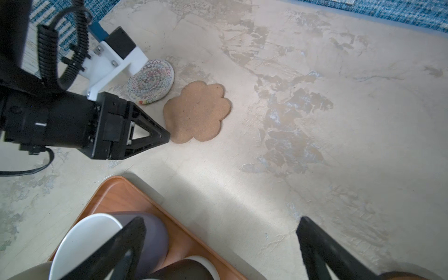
**How far apart are the fingertips and the lavender cup located at 155,242 (metres)? Reply in plain English.**
The Euclidean distance from the gripper fingertips to the lavender cup located at 155,242 is 0.144 m.

**How far the fingers are from the tray located at 116,194 (metres)? Reply in plain English.**
The straight-line distance between the gripper tips and the tray located at 116,194 is 0.246 m.

